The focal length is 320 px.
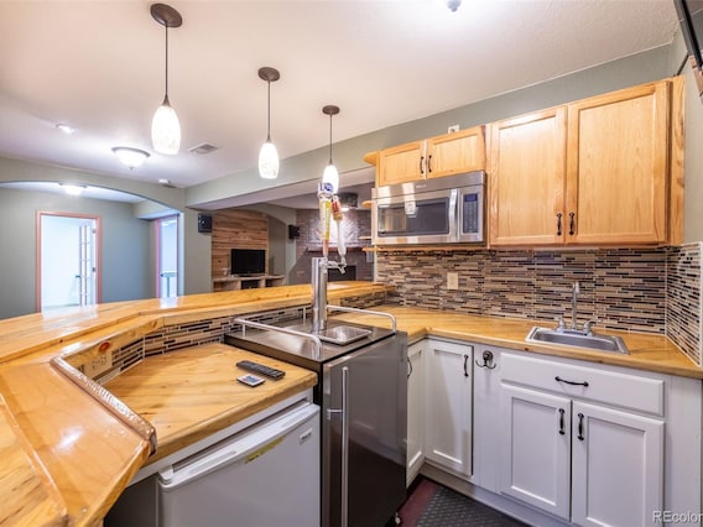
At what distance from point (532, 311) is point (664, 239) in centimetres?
79

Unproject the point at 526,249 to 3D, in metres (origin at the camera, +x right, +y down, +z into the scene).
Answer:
(1.05, -0.09, 2.01)

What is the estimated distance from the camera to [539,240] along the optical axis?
74.5 inches

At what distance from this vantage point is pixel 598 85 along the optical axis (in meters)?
1.94

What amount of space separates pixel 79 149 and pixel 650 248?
470 centimetres

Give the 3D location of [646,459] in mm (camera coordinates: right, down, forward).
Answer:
(1204, 804, 1388)

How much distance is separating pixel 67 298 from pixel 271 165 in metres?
6.54

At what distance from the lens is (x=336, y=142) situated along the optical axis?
3114mm

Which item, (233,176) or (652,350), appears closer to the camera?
(652,350)

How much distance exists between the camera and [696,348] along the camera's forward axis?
4.54ft

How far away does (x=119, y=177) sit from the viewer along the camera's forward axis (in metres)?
4.26

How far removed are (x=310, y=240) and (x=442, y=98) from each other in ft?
16.6

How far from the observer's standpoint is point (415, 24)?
5.07 ft

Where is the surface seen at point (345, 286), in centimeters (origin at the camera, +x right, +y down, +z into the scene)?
(-5, 19, 264)

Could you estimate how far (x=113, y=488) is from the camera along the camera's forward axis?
429mm

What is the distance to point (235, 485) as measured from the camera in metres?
0.88

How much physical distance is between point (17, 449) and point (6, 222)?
651 centimetres

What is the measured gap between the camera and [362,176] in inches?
126

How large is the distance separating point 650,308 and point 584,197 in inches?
28.8

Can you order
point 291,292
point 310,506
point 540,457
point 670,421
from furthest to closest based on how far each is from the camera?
point 291,292 > point 540,457 > point 670,421 > point 310,506

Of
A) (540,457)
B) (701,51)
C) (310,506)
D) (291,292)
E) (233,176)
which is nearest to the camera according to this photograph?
(701,51)

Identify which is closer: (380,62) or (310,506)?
(310,506)

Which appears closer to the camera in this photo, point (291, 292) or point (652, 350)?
point (652, 350)
